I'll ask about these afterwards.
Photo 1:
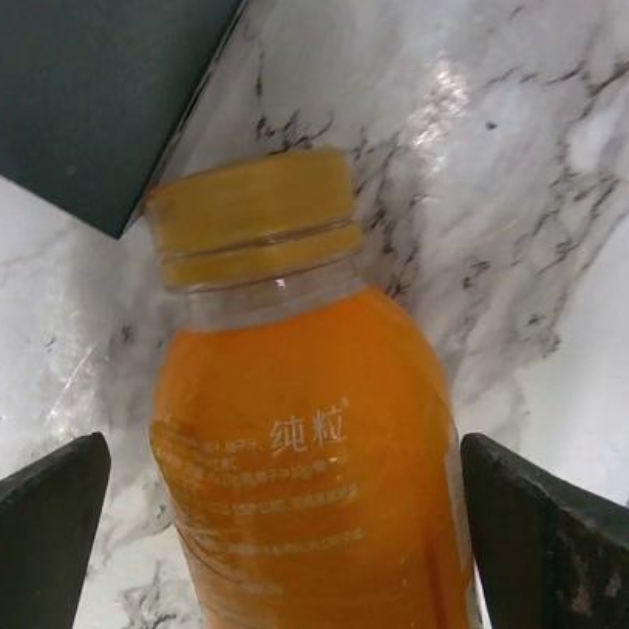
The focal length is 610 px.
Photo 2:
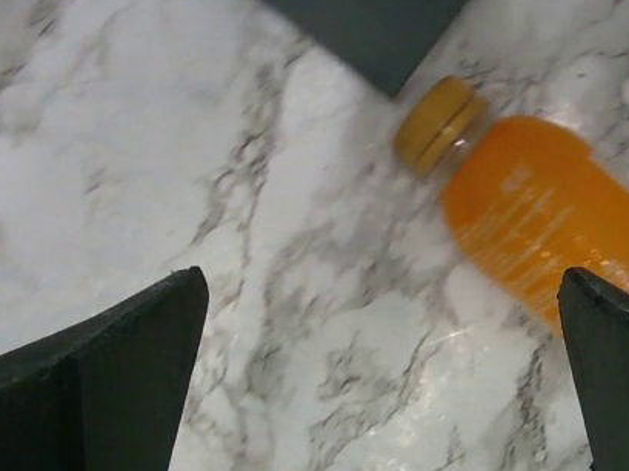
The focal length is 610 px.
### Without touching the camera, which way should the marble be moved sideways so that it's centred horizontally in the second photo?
right

